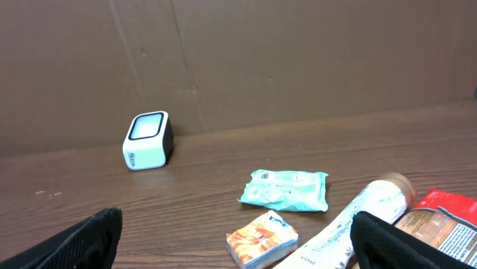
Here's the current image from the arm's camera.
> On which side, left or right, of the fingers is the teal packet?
Right
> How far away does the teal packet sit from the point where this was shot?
About 351 mm
